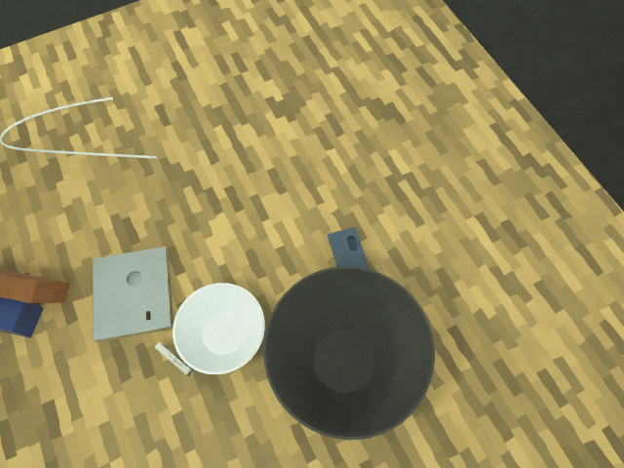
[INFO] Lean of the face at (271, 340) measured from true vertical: 16 deg
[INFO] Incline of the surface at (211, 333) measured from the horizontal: 0 deg
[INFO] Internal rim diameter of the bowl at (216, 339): 124 millimeters
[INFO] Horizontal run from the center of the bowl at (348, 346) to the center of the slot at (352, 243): 183 millimeters
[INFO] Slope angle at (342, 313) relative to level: 50 deg
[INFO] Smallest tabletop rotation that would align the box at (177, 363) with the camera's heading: 51 deg
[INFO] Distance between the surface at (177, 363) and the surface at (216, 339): 65 millimeters
